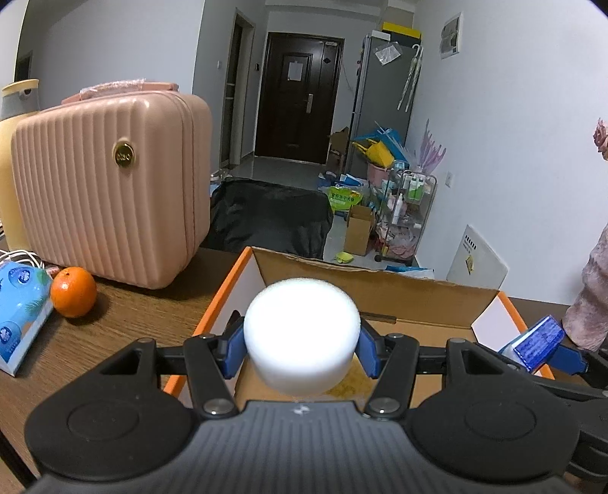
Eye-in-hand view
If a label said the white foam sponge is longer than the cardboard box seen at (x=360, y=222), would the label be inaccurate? yes
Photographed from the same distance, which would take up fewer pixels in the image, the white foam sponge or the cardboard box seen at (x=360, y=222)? the white foam sponge
